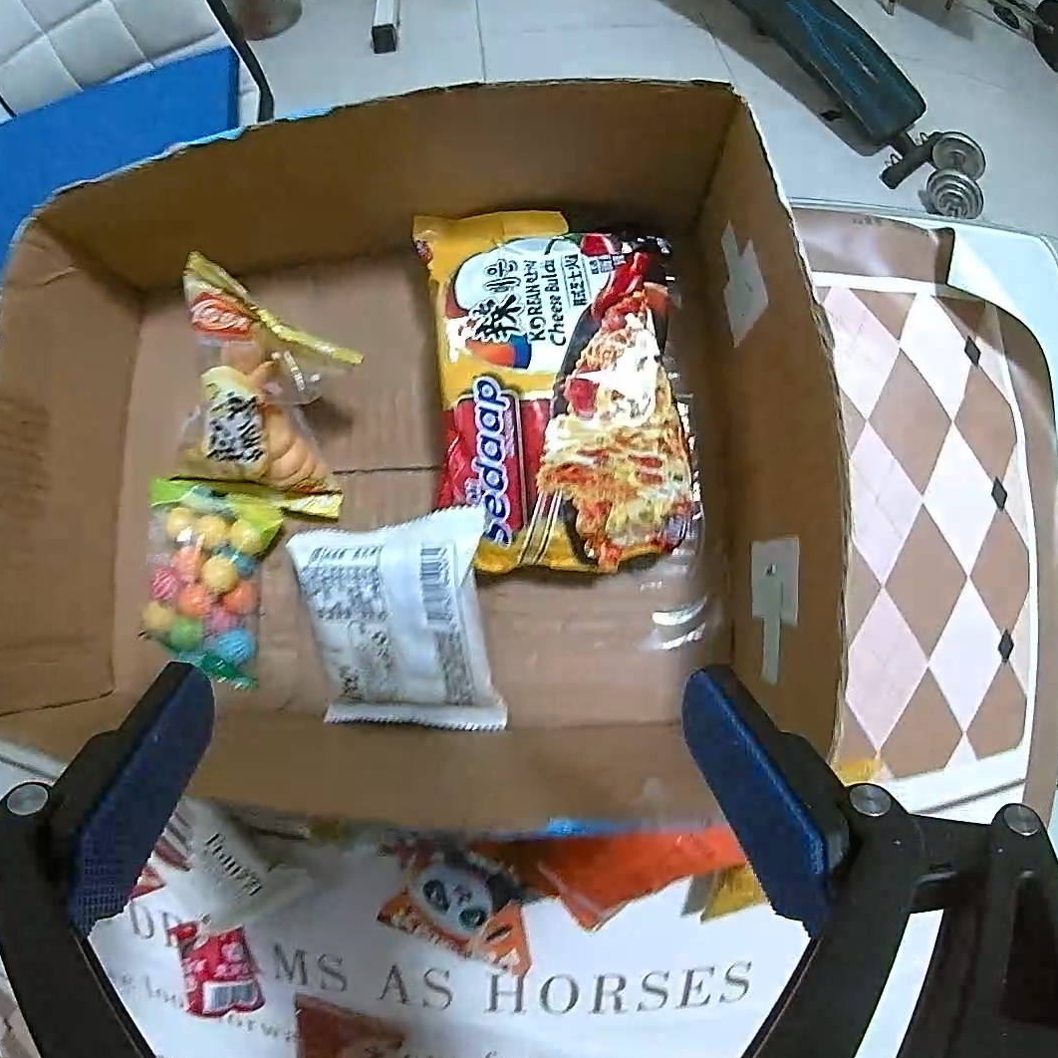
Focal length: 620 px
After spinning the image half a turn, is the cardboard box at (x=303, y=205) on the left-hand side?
No.
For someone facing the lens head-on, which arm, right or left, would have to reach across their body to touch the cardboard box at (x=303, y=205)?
Left.
